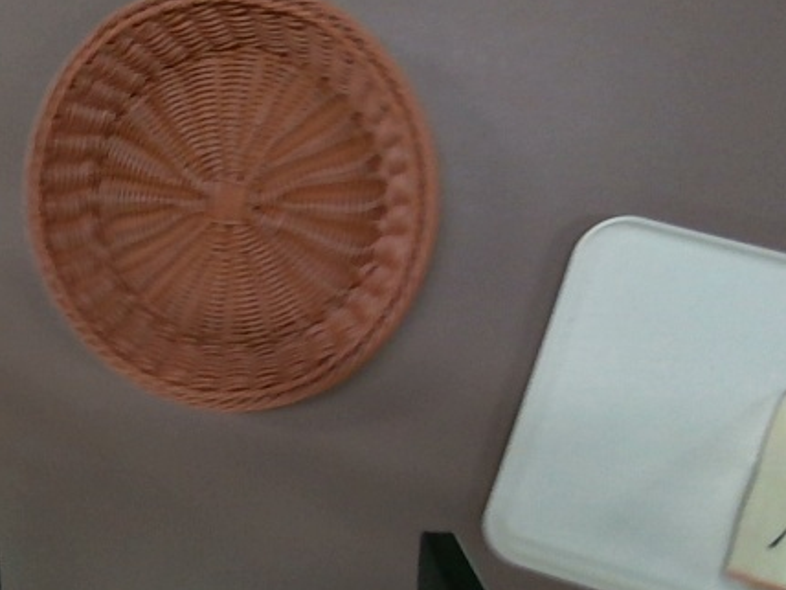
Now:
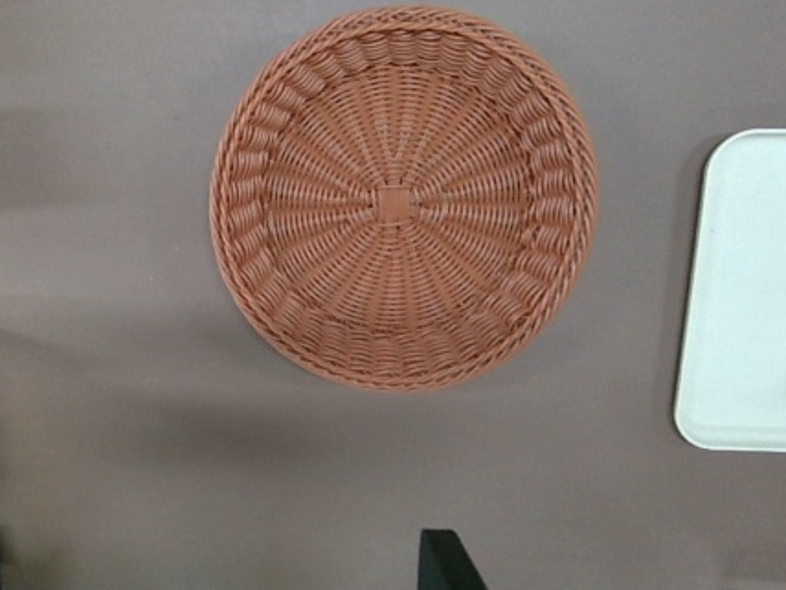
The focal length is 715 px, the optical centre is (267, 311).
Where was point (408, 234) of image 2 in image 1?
[239, 237]
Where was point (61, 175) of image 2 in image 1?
out of view
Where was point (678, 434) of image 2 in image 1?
[484, 537]
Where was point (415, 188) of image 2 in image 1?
[255, 189]
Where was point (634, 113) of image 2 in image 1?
[513, 166]
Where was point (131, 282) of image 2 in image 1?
out of view
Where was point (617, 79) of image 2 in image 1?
[502, 125]
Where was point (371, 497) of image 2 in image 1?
[151, 513]
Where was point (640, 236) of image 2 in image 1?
[491, 305]
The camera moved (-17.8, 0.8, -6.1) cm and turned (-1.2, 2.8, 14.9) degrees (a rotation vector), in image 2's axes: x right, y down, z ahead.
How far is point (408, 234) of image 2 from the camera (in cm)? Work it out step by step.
In image 1: (239, 237)
Lens distortion: small
Corrected for the turn = (239, 237) rotated by (1.2, -2.8, -14.9) degrees = (184, 236)
Shift in x = 184 - 408 = -224 px
Pixels from centre = 184 - 267 = -83 px
Depth = (focal length * move right - pixels from centre * move ahead) / shift = (715 * (-17.8) - (-83) * (-6.1)) / (-224) = (-12727 - 506.3) / (-224) = -13233.3 / (-224) = 59.1 cm
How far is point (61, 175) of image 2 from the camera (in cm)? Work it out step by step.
In image 1: out of view, so can't triangulate
Estimated depth ~ 62.6 cm
